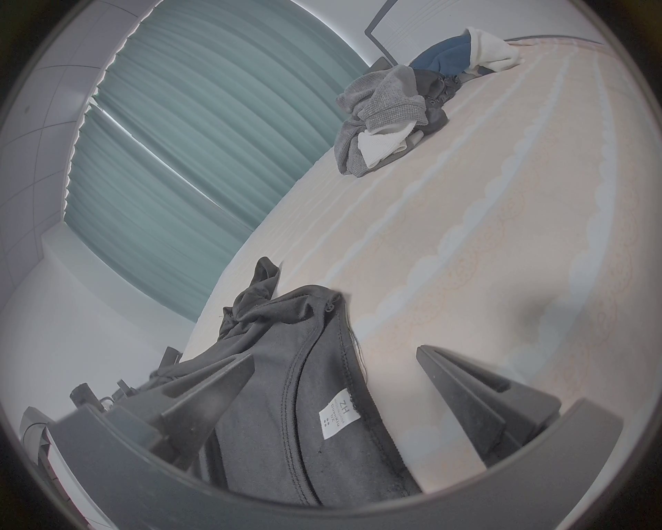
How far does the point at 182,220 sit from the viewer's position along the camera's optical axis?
131.3 centimetres

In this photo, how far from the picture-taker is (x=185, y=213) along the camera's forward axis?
1.289 metres

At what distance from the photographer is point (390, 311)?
0.103m

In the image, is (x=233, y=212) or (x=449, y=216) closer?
(x=449, y=216)

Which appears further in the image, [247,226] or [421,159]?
[247,226]

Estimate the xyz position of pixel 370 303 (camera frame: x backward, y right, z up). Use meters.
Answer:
(-0.118, 0.027, -0.026)

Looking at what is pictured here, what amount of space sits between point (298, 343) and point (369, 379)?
0.070 m

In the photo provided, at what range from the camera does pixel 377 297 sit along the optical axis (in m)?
0.116

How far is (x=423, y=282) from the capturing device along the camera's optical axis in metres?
0.098

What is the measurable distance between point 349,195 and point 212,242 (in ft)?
5.512

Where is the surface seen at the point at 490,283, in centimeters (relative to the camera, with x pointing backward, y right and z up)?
(-6.8, 7.8, -0.9)

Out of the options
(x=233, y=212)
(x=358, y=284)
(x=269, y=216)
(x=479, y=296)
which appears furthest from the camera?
(x=233, y=212)

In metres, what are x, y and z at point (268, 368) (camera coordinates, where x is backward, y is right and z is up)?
(-0.139, -0.055, -0.091)

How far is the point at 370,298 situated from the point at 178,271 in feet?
7.244

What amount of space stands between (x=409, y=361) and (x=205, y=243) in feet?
6.178

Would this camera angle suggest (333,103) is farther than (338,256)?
Yes

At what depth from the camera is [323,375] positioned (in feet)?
0.346

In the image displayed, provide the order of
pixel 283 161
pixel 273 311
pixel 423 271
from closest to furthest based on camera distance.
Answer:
pixel 423 271 → pixel 273 311 → pixel 283 161

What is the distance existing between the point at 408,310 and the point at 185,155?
178.1cm

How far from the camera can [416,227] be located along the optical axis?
0.126 meters

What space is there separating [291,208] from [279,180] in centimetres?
95.2

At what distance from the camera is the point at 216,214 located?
1365mm

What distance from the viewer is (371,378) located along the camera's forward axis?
8.6 centimetres
